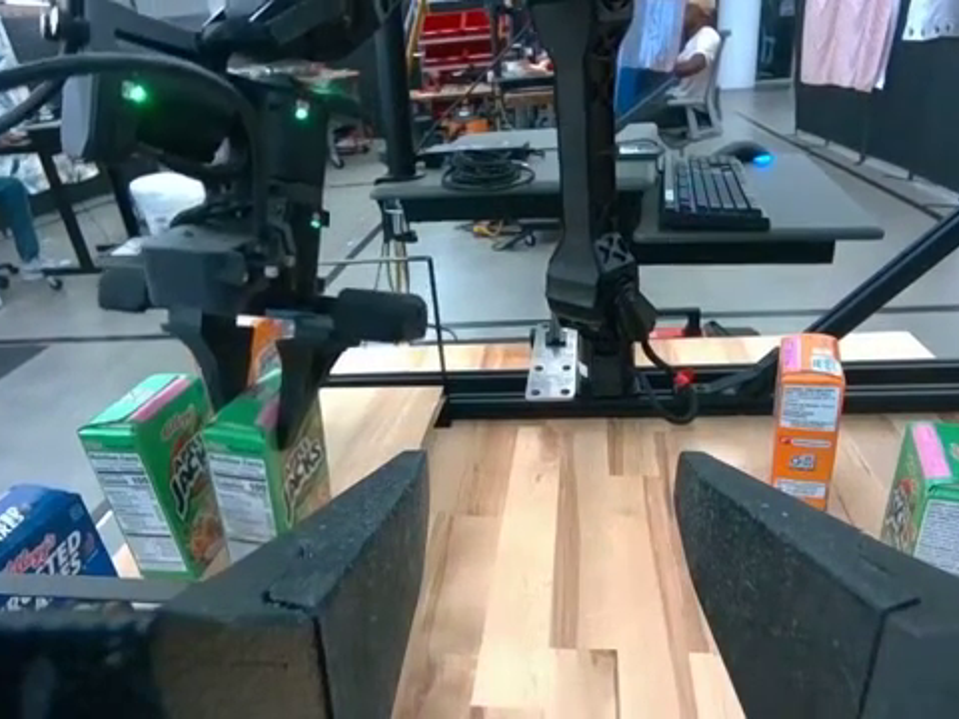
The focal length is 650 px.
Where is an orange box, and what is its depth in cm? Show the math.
Position in the image: (812, 376)
Edge pixels: (775, 417), (838, 423)
Span in the image = sqrt((838 - 775)^2 + (423 - 417)^2) = 63 px
True span: about 4.3 cm
Depth = focal length * true span / span in the image = 650 * 4.3 / 63 = 44.4 cm
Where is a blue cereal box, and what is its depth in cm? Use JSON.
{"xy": [30, 536], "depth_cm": 30.4}
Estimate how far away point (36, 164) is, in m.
4.297
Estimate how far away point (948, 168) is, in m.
3.992
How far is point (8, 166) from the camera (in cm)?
428.7
